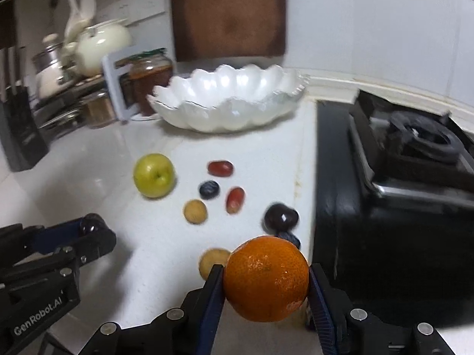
the dark fruit @ (280, 218) width, estimated - 30 millimetres.
the bowl or the dark fruit @ (280, 218) farther away - The bowl.
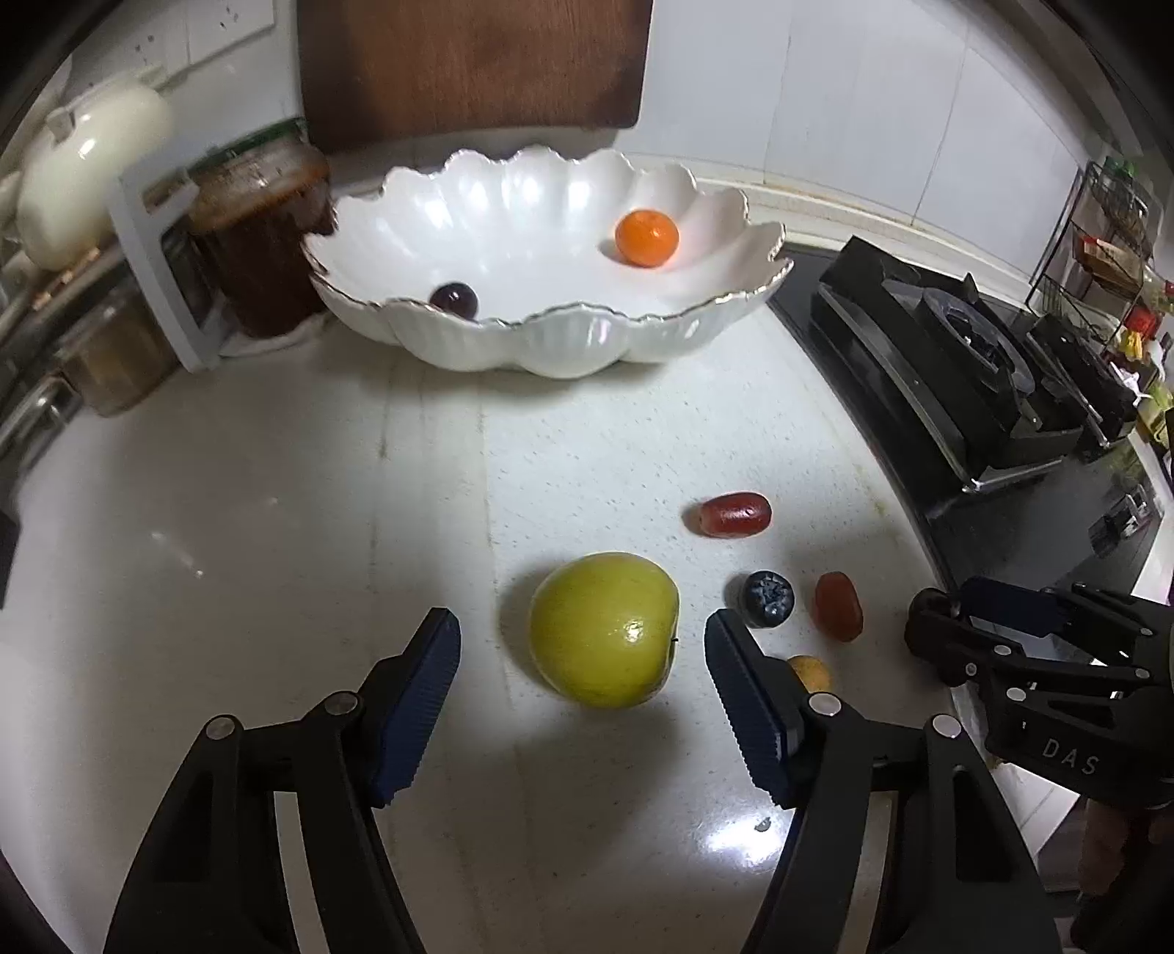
the yellow-green round fruit @ (605, 610) width, estimated - 41 millimetres.
the yellow-green round fruit @ (605, 610) or the orange fruit @ (646, 233) farther away - The orange fruit.
